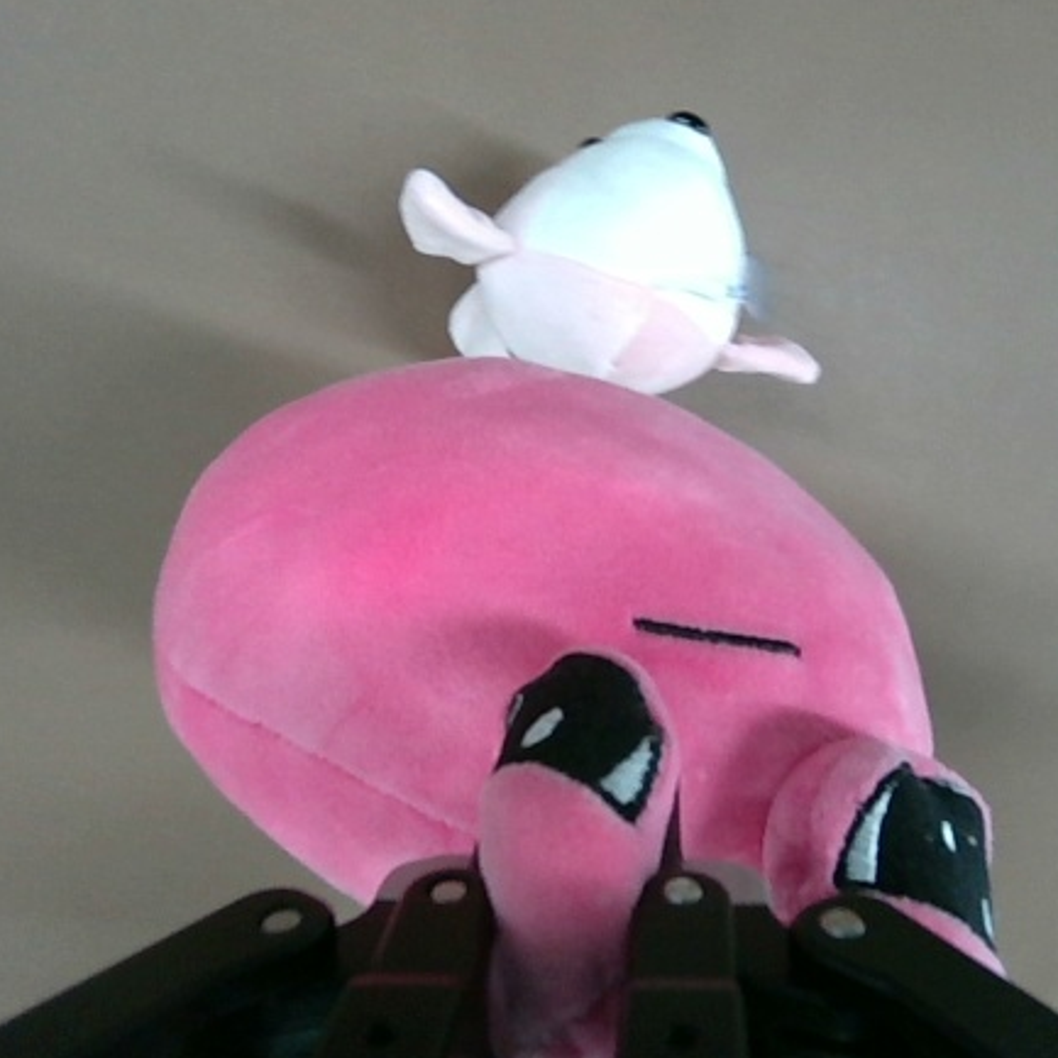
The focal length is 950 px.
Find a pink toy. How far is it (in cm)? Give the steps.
Location: (489, 604)
Endpoints: (224, 789), (901, 616)
Size in pixels = sqrt((901 - 224)^2 + (789 - 616)^2) = 699 px
True size: about 13.8 cm
Distance = focal length * true size / size in pixels = 950 * 13.8 / 699 = 18.8 cm
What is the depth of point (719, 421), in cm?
53.8
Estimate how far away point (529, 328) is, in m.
0.361
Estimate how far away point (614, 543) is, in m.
0.179
